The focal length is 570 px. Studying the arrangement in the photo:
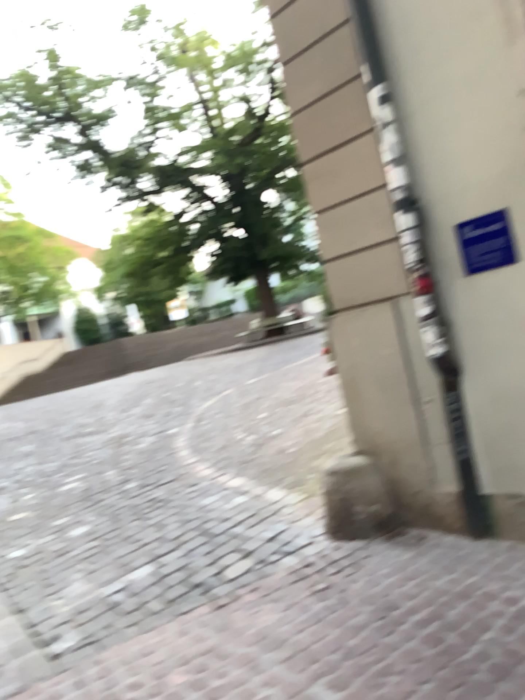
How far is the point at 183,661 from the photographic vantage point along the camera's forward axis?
2.55 metres

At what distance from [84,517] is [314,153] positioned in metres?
3.46

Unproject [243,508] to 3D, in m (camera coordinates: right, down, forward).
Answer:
(-0.15, 1.21, 4.33)

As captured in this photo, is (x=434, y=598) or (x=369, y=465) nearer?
(x=434, y=598)

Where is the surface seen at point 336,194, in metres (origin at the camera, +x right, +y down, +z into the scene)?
(0.45, -0.95, 3.54)

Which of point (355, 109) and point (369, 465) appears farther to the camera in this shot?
point (369, 465)

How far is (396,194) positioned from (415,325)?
2.45ft

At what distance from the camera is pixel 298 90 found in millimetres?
3602

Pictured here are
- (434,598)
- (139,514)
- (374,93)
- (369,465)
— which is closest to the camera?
(434,598)

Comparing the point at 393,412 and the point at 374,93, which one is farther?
the point at 393,412

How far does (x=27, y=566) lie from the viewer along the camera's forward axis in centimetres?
402

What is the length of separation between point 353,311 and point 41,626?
8.28 feet

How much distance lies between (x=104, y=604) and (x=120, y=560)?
577 mm

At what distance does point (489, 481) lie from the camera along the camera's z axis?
10.3ft

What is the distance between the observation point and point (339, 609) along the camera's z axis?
2732 mm

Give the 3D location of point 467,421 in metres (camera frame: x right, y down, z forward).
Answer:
(1.13, 0.41, 3.18)

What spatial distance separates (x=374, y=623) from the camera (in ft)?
8.41

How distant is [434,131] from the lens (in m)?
3.05

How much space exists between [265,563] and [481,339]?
5.84 feet

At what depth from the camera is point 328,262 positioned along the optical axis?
145 inches

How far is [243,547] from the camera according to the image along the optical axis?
12.1ft

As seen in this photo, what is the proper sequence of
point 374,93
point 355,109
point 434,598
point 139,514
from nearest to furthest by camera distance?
point 434,598 → point 374,93 → point 355,109 → point 139,514

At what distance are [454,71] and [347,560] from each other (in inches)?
105
